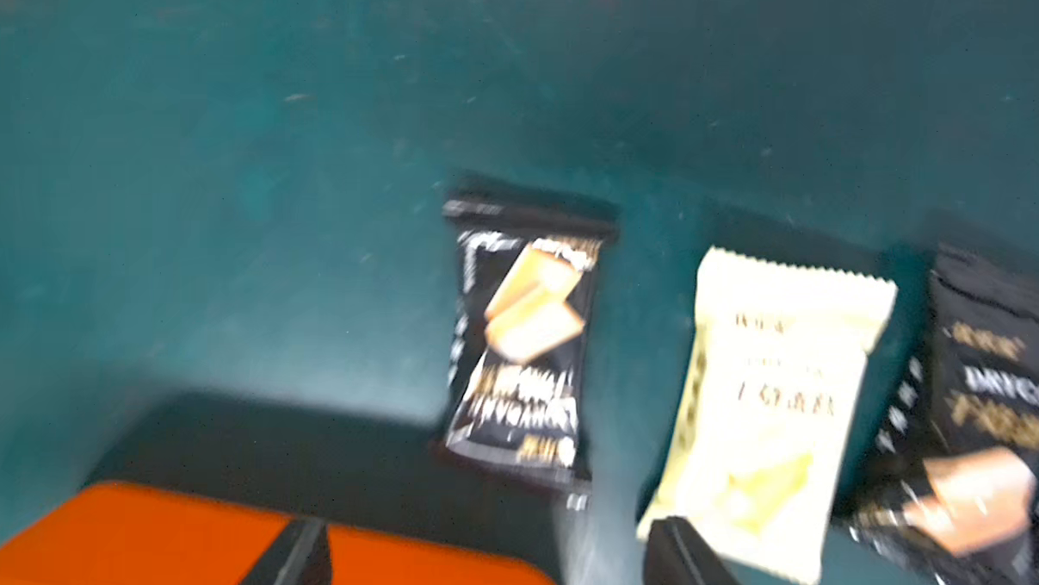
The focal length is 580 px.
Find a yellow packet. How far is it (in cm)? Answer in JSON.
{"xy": [775, 404], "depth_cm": 17.5}
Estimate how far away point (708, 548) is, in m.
0.086
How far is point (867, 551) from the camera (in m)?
0.190
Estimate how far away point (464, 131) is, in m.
0.195
